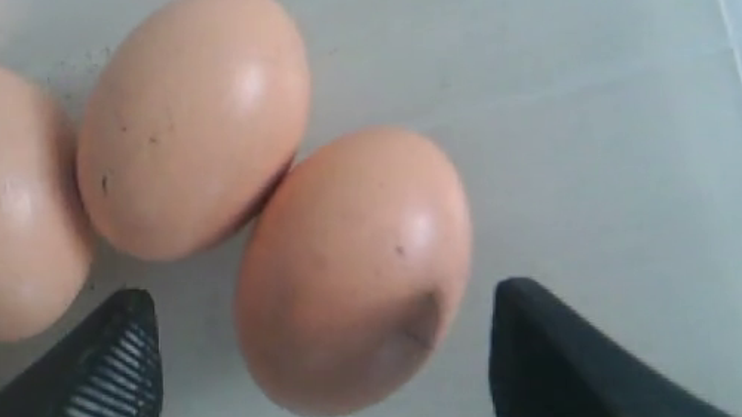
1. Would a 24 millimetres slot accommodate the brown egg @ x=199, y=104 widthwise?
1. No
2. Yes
1. No
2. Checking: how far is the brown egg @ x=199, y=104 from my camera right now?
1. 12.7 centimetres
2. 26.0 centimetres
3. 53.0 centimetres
1. 12.7 centimetres
